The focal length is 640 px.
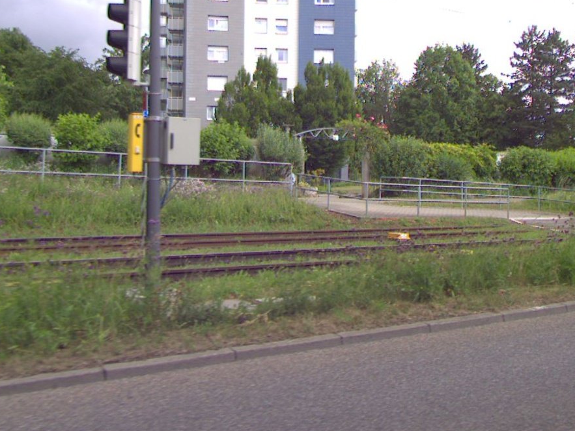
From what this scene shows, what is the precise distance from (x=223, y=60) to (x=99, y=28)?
55.5 metres

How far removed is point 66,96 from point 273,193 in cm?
6551

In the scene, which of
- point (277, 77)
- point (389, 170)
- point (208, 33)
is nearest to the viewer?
point (389, 170)

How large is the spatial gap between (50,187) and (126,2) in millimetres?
9864

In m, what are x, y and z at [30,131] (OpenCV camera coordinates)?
(-7.83, -2.46, 19.34)

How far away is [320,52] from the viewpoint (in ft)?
203

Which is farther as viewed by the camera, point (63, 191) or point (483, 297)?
point (63, 191)

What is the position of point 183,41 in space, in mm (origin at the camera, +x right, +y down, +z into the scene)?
(-9808, -15744, 59460)

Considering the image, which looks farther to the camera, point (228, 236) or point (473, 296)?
point (228, 236)

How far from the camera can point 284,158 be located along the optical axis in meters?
20.7

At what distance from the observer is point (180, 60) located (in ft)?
229

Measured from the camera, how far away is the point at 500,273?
7.64 m

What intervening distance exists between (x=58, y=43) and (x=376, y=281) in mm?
80253

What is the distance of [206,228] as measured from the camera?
1426 centimetres

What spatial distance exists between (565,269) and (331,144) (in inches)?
1619

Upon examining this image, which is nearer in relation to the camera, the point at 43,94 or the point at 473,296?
the point at 473,296

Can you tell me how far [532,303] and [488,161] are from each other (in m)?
25.3

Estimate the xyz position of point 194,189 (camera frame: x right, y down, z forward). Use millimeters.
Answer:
(-2461, -667, 16928)

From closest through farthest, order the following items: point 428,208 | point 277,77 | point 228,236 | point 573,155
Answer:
point 228,236 < point 428,208 < point 573,155 < point 277,77

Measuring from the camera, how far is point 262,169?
24285 mm

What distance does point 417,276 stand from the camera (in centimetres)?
704

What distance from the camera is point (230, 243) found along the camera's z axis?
11991 millimetres

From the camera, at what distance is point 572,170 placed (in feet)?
106
